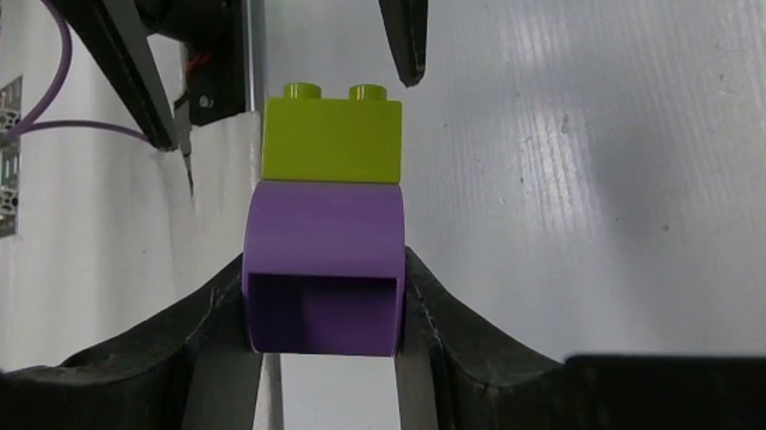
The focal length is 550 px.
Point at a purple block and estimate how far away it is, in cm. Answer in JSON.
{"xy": [325, 241], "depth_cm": 10.8}
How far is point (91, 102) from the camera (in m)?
0.679
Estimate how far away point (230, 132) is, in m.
0.488
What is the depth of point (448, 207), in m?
0.352
